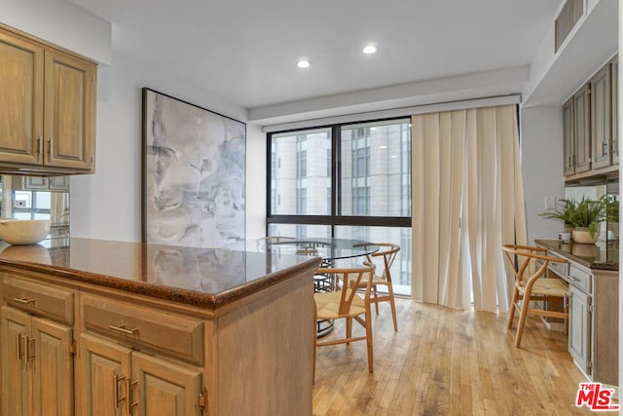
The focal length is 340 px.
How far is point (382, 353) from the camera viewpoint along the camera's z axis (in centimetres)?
272

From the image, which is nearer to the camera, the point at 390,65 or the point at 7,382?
the point at 7,382

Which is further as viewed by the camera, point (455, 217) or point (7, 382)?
point (455, 217)

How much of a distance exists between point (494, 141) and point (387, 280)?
1987mm

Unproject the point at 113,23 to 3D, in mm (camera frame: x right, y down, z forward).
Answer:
(-1472, -1367, 2523)

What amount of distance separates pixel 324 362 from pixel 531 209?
109 inches

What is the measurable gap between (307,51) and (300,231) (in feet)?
8.73

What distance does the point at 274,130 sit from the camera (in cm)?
500

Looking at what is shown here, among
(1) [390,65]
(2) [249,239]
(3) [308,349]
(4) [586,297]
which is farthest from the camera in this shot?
(2) [249,239]

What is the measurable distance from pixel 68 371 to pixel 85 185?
1.88 m

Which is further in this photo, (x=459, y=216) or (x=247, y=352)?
(x=459, y=216)

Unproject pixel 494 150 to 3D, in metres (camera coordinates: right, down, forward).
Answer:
(2.04, -0.64, 3.77)

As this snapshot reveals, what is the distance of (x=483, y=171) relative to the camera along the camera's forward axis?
383 centimetres

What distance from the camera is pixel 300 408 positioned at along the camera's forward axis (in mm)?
1346

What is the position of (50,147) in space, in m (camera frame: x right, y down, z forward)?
(-1.68, -0.39, 2.19)

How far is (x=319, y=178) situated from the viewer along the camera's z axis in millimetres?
4875

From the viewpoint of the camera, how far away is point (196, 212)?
3.78m

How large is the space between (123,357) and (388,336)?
244 cm

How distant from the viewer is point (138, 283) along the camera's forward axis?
1045 mm

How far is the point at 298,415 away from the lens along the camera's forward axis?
134cm

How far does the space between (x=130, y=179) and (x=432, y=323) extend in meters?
3.21

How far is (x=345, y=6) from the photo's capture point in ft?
7.57

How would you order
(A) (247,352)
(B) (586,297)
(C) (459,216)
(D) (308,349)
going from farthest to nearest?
(C) (459,216), (B) (586,297), (D) (308,349), (A) (247,352)
